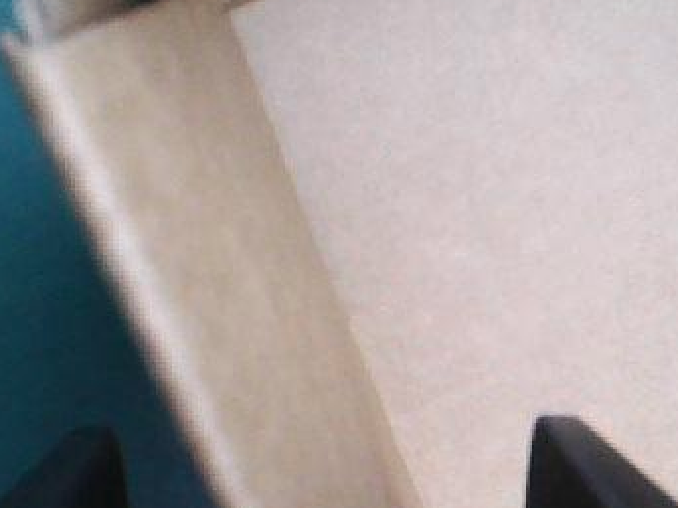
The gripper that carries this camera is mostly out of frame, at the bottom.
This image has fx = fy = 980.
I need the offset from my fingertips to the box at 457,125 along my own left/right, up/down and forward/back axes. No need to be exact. right: 0.02 m; up: 0.03 m; forward: 0.06 m
